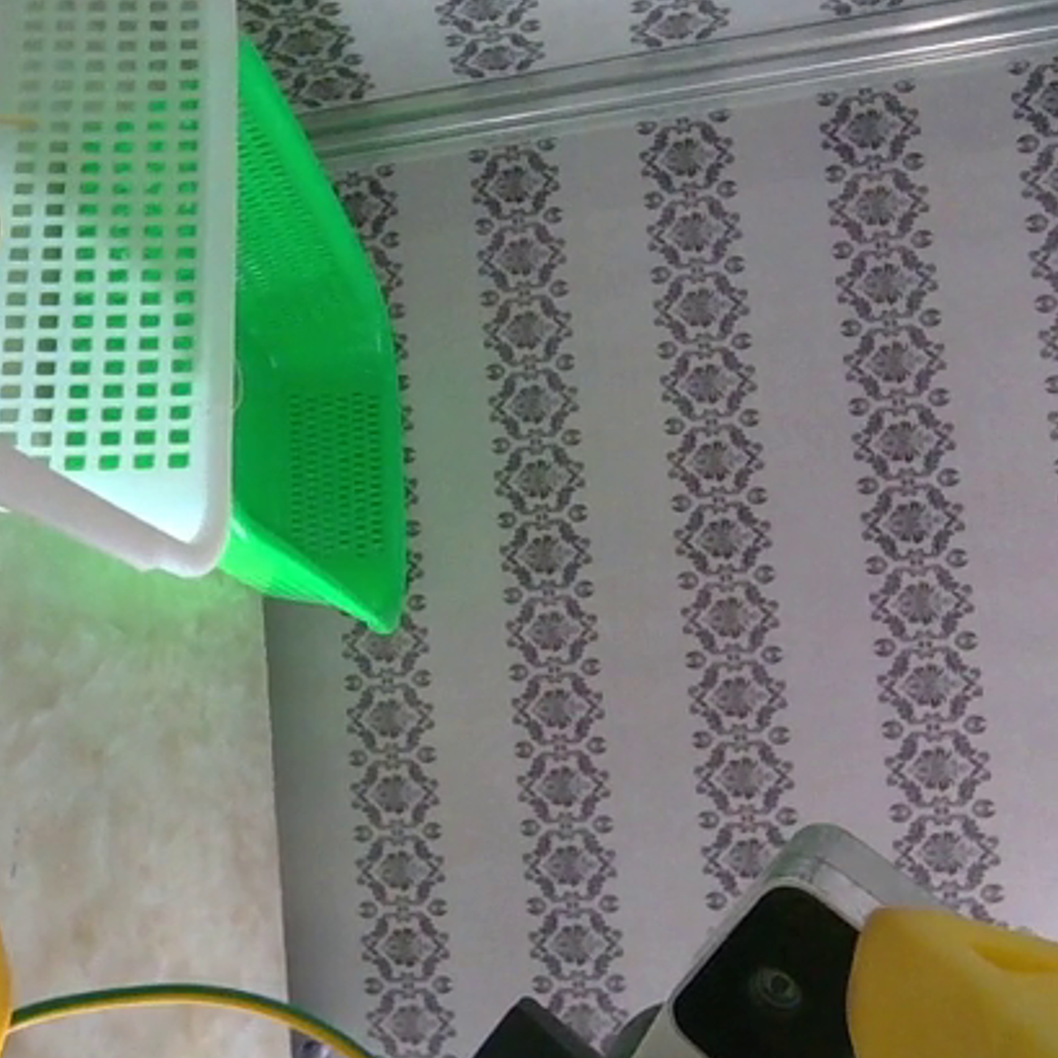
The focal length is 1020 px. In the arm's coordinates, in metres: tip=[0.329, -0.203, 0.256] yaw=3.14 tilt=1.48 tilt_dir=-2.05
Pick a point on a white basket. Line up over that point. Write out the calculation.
White basket: at (102, 342)
Spot straight below the gripper: left of the picture
Gap right in the picture ≈ 0.155 m
Gap up in the picture ≈ 0.299 m
Picture right, in the arm's axes = (cos(yaw), sin(yaw)) = (cos(3.14), sin(3.14)) = (-1.000, 0.002)
Picture up, in the arm's axes = (-sin(yaw), cos(yaw)) = (-0.002, -1.000)
Move = gap right · picture right + gap up · picture up = 0.155 · (-1.000, 0.002) + 0.299 · (-0.002, -1.000) = (-0.156, -0.299) m
Goal = tip + move = (0.329, -0.203) + (-0.156, -0.299) = (0.173, -0.502) m
Length of the move = √((-0.156)² + (-0.299)²) = 0.337 m
Already lined up (within 0.02 m)? 0.337 ≥ 0.02, so no
